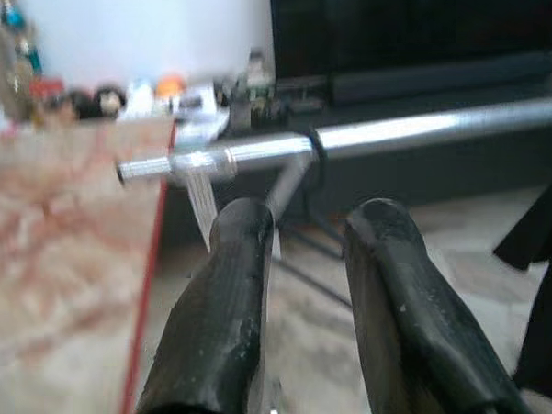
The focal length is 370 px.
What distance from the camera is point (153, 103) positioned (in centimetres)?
111.0

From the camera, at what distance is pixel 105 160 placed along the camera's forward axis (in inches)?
19.19

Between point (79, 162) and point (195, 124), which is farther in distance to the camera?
point (195, 124)

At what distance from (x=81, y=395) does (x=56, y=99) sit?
1.094 meters

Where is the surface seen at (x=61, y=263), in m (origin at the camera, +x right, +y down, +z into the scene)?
(-0.172, 0.046, 0.294)

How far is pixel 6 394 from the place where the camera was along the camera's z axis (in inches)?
7.77

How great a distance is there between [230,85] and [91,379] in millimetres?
1163

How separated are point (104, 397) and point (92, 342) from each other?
1.62 inches

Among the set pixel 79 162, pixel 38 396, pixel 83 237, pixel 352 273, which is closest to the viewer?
pixel 352 273

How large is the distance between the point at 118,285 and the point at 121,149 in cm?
31.2

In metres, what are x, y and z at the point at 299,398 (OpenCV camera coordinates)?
(0.058, 0.471, 0.901)

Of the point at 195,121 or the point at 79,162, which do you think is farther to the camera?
the point at 195,121

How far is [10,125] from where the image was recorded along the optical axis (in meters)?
0.990

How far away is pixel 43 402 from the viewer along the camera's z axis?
0.636 ft

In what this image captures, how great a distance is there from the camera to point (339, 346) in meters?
1.013

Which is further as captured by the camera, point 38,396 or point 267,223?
point 38,396

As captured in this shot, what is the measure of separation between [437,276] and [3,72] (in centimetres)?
135.9

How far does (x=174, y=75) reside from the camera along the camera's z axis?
1240mm

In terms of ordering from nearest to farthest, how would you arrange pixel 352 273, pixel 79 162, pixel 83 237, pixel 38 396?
pixel 352 273 < pixel 38 396 < pixel 83 237 < pixel 79 162

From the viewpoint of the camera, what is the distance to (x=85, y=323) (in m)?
0.238

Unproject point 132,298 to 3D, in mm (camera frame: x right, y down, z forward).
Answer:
(-100, 64, 256)

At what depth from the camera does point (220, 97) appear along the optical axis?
1166 mm

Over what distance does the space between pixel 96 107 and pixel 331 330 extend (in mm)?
956
